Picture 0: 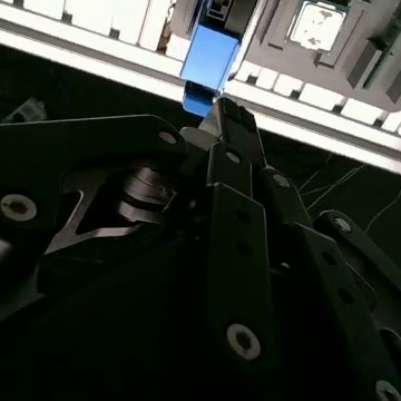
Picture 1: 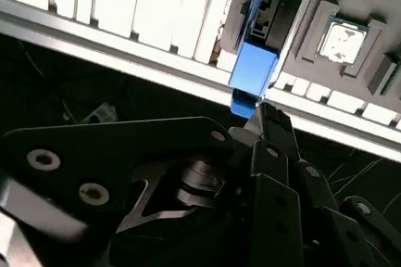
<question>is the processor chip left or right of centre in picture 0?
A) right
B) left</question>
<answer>A</answer>
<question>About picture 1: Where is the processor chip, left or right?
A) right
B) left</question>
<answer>A</answer>
